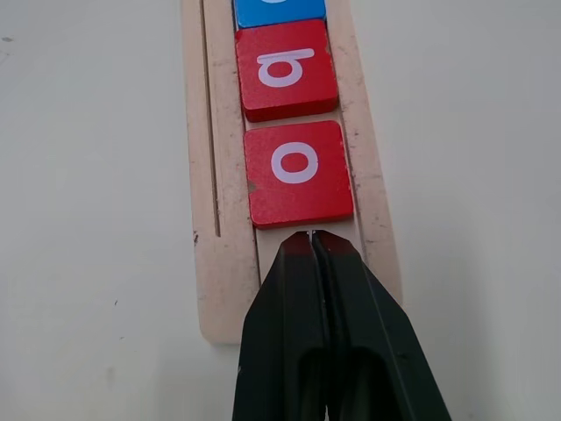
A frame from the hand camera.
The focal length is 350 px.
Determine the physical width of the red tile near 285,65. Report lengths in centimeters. 3.0 cm
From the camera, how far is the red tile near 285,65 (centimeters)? 11.1 cm
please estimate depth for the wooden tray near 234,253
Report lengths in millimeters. 103 mm
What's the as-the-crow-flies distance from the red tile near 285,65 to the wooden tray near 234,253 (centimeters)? 6.2 cm
